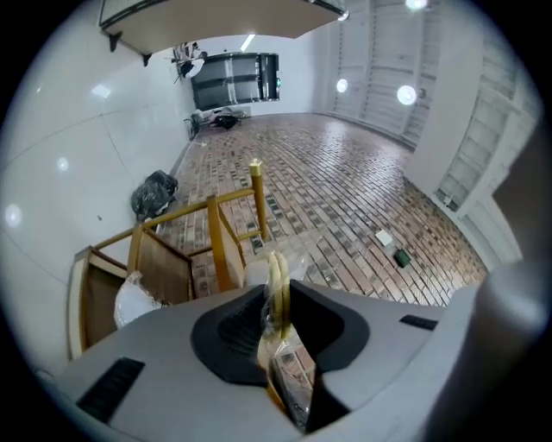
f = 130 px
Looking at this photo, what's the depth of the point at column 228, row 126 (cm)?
242.6 cm

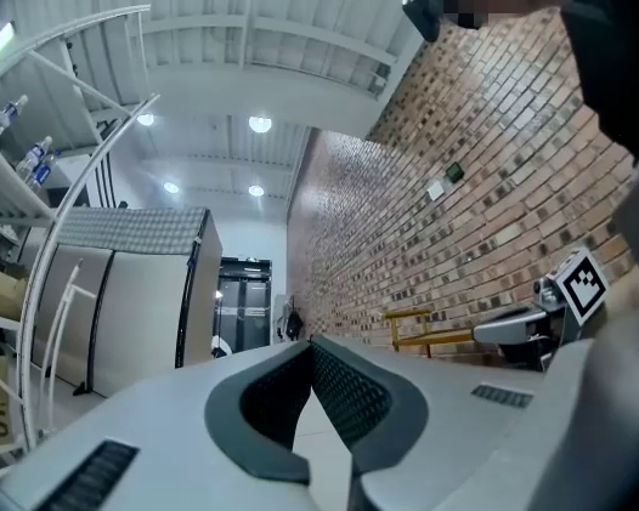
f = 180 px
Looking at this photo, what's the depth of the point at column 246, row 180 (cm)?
616.6 cm

